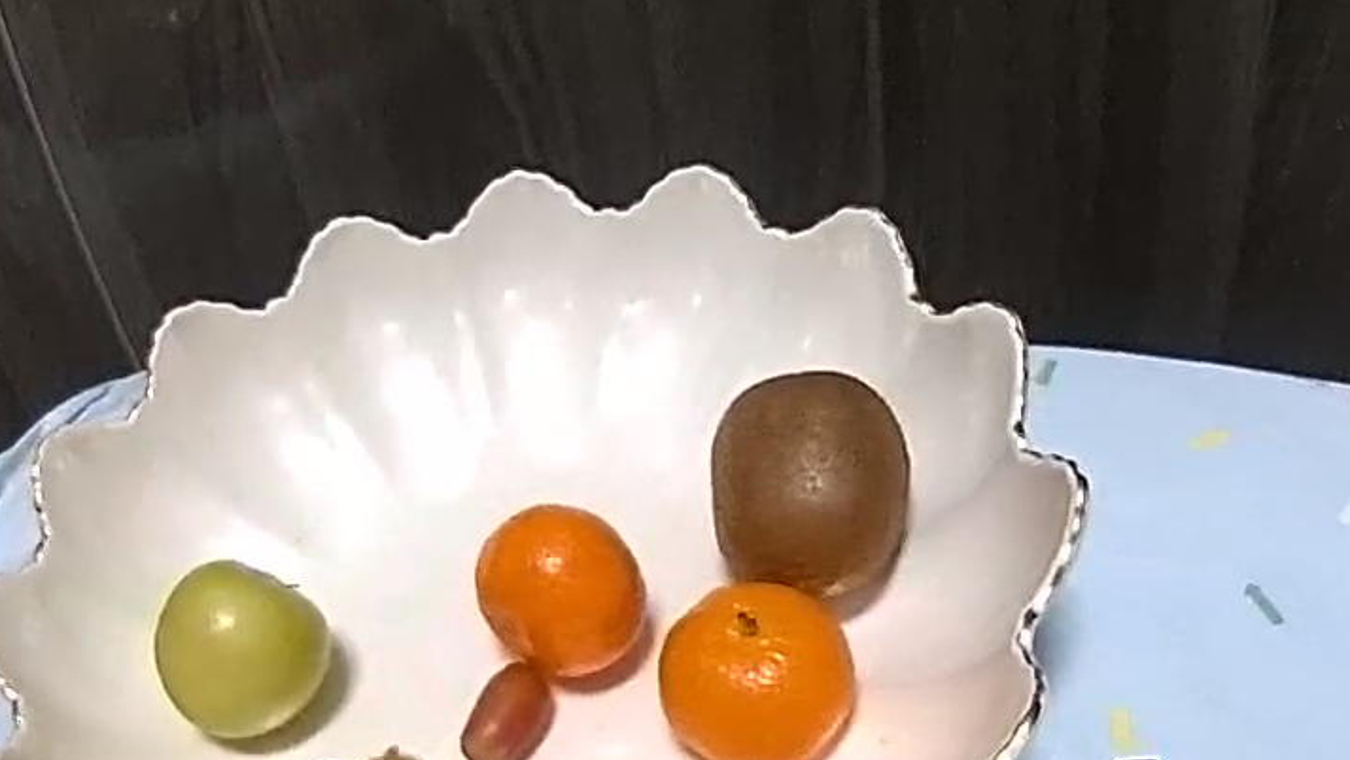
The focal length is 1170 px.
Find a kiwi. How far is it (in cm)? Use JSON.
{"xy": [806, 467], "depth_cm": 29.0}
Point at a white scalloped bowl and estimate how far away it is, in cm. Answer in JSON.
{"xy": [343, 441], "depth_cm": 36.8}
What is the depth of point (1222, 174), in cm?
45.3
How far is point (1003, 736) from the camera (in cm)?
21.5
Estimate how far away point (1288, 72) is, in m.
0.40
